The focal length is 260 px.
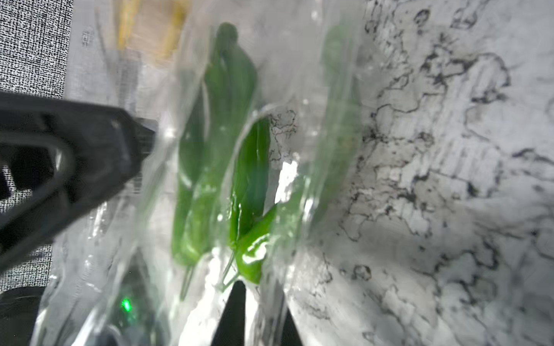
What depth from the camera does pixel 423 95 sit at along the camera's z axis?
9.9 cm

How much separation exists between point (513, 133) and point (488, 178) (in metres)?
0.014

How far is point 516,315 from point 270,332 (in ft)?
0.249

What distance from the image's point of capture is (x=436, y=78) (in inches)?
3.79

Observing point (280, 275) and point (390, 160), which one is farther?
point (280, 275)

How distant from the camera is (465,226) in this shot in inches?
3.46

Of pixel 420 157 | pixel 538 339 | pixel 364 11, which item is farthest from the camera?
pixel 364 11

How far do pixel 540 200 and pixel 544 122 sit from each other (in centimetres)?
2.0

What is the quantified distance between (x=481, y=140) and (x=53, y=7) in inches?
23.43

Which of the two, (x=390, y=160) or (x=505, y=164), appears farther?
(x=390, y=160)

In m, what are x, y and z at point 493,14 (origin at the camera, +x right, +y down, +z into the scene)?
(0.069, -0.048, 0.085)

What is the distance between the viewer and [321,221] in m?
0.128

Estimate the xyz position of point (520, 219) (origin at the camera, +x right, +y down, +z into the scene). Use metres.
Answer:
(0.067, 0.012, 0.079)

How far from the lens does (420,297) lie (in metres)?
0.096

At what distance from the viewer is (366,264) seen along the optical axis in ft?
0.363

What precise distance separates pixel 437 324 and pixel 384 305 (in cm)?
1.7

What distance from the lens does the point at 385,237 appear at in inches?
4.16

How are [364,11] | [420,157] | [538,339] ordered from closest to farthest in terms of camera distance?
[538,339]
[420,157]
[364,11]

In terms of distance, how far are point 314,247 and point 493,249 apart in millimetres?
67

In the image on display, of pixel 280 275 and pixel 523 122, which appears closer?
pixel 523 122

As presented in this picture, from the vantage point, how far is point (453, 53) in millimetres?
93

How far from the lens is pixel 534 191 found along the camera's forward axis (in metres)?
0.077

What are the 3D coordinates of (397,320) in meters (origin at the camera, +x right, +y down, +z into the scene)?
(0.042, 0.049, 0.101)
